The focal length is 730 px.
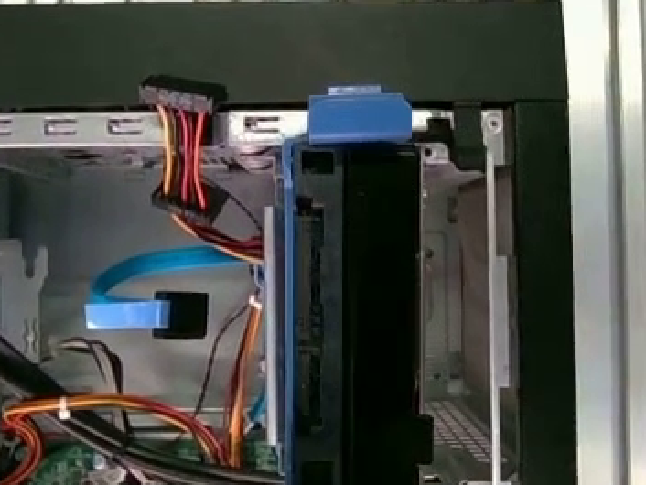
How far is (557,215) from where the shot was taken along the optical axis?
0.802ft

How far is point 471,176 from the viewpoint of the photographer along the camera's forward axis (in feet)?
0.953

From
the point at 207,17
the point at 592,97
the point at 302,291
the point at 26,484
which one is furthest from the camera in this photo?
the point at 592,97

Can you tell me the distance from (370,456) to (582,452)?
0.333 m

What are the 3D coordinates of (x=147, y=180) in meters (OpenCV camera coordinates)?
(-0.101, -0.036, 0.413)

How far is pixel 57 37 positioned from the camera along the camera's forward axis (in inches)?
9.40

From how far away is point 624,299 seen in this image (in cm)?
42.5

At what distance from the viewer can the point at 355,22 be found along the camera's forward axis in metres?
0.242

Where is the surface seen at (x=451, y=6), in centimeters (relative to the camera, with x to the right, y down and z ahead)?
(4.3, -8.0, 24.3)

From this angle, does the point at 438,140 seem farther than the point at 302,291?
Yes

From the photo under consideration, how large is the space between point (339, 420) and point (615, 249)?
34.0 centimetres

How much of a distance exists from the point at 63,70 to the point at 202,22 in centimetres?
4.9

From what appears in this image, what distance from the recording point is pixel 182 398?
416 mm

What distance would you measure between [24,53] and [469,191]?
21.5cm

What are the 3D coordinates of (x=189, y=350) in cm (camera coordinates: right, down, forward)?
(-7.7, 6.2, 41.6)

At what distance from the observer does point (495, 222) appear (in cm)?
25.5

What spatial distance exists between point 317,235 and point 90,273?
31.2 centimetres

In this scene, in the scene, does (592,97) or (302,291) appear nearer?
(302,291)

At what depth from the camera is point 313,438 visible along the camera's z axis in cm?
13.2

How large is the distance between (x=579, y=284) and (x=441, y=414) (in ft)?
0.384

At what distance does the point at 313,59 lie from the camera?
0.793 feet

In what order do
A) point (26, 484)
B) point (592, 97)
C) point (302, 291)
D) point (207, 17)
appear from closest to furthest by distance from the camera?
point (302, 291)
point (207, 17)
point (26, 484)
point (592, 97)

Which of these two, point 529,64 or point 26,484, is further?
point 26,484
